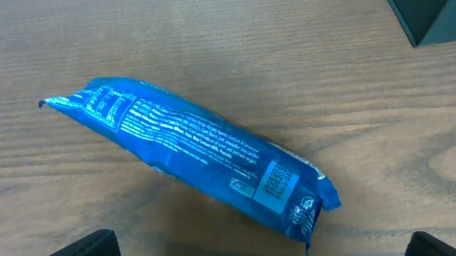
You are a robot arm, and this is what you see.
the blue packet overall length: 16 cm
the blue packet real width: 4 cm
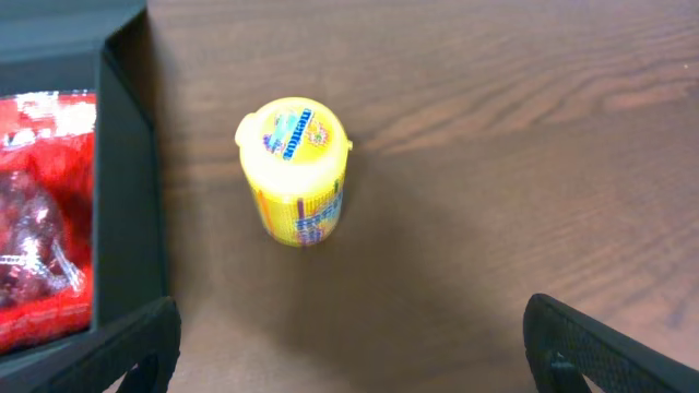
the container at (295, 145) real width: 5 cm
